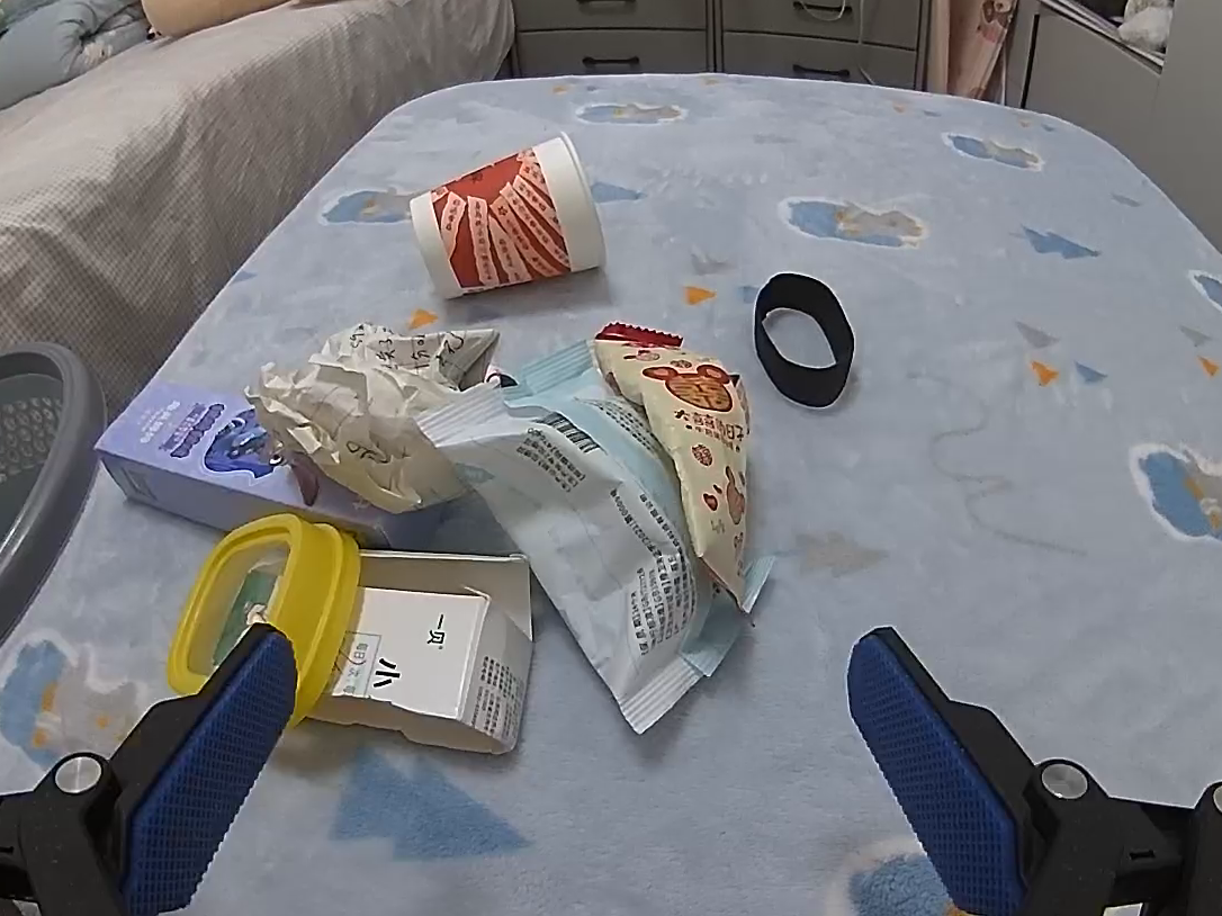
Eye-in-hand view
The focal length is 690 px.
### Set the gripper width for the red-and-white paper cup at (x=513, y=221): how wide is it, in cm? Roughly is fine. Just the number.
8

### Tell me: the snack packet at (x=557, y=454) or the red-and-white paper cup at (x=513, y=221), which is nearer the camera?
snack packet

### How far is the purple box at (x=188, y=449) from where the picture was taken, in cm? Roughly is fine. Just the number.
23

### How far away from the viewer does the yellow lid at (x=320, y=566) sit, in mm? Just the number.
183

